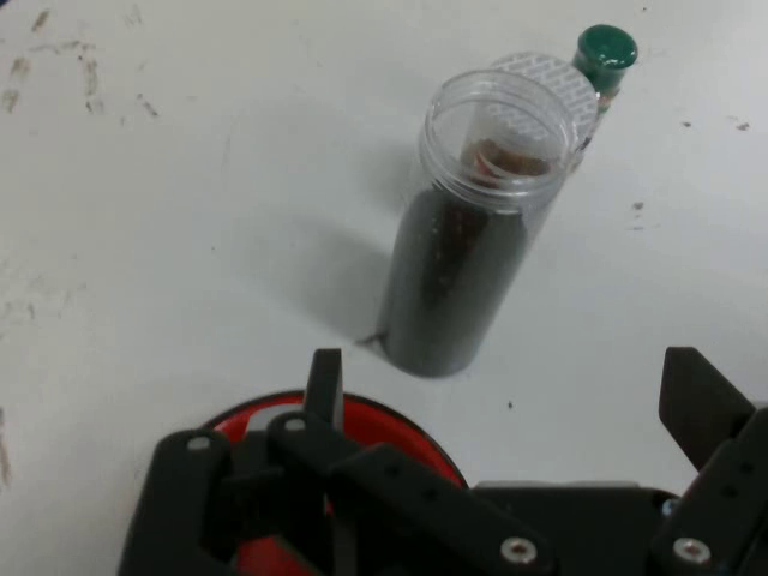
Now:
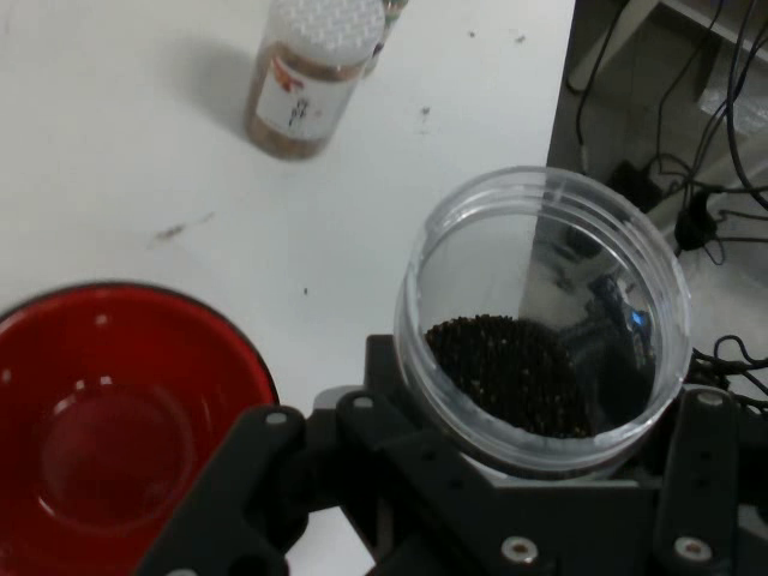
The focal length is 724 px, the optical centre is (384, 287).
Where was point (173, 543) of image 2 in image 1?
on the gripper
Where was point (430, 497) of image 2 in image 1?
on the gripper
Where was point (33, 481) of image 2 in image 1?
out of view
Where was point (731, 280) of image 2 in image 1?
out of view
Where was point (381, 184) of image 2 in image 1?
[590, 284]
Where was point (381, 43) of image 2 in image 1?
[589, 137]
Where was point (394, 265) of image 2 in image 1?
[609, 374]
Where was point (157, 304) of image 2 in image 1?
[355, 409]
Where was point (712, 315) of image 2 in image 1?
out of view
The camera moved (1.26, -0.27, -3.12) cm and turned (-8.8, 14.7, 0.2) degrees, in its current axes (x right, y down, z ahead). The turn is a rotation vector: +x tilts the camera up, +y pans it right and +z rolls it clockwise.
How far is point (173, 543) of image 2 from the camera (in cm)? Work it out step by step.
Match in image 1: it moves with the camera, so can't triangulate
Depth: about 10.3 cm
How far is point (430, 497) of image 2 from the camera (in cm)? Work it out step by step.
Match in image 1: it moves with the camera, so can't triangulate
Depth: about 10.6 cm
